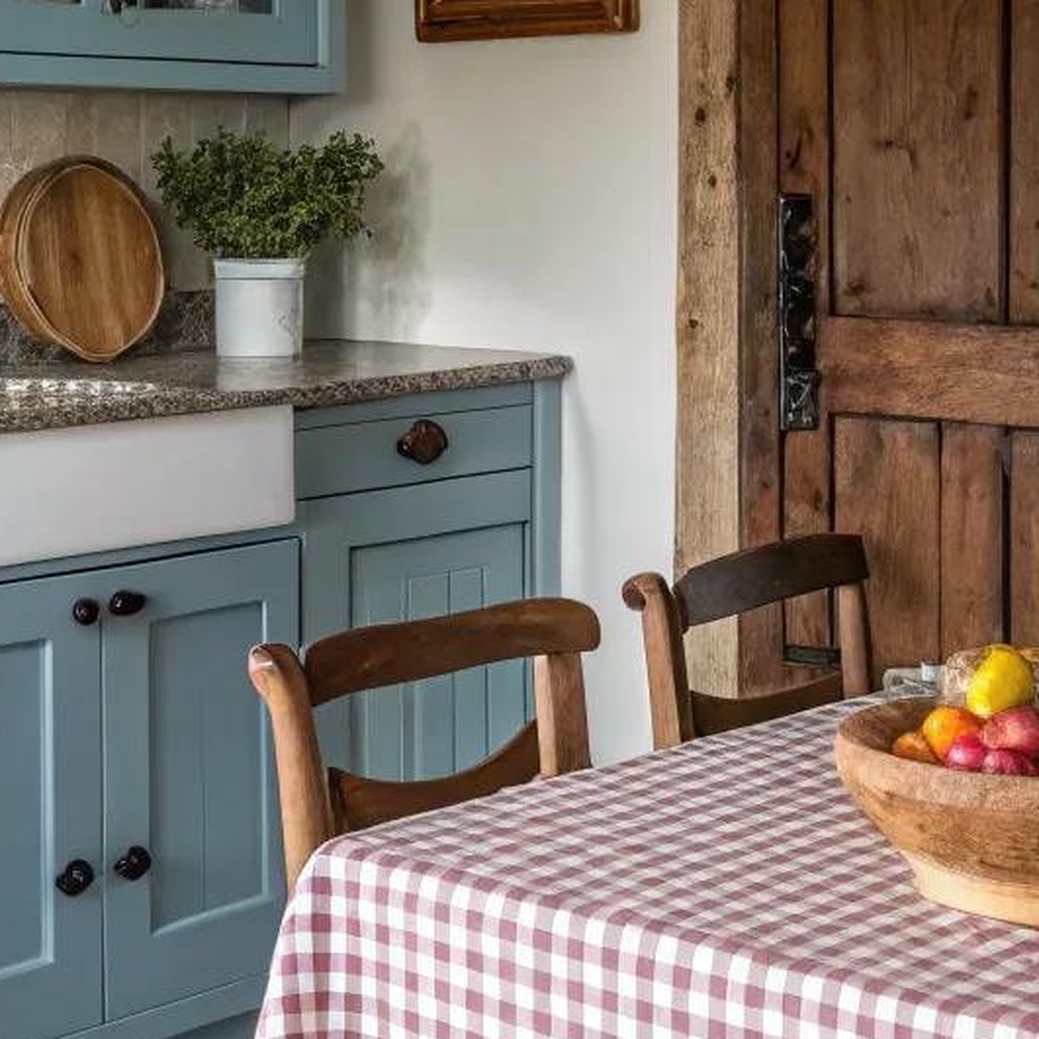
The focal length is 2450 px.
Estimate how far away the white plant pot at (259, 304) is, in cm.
397.3
